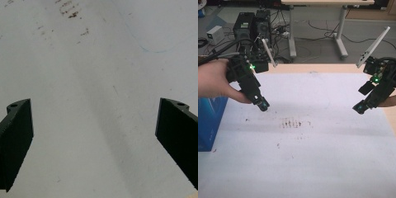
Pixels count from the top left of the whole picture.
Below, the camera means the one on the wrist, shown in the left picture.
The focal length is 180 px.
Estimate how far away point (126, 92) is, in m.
0.26
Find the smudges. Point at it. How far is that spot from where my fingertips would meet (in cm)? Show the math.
Where the fingertips would meet: pixel (89, 109), depth ≈ 11.2 cm
Smudges: pixel (68, 10), depth ≈ 27.5 cm
Ahead = object depth - fingertip depth = 27.5 - 11.2 = 16.3 cm
Right of the fingertips ≈ -2.0 cm
Down from the fingertips ≈ -14.3 cm
Straight-line distance = √(ahead² + right² + down²) = √(16.3² + (-2.0)² + (-14.3)²) = 21.8 cm
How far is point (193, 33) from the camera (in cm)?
26.2
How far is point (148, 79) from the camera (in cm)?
26.3
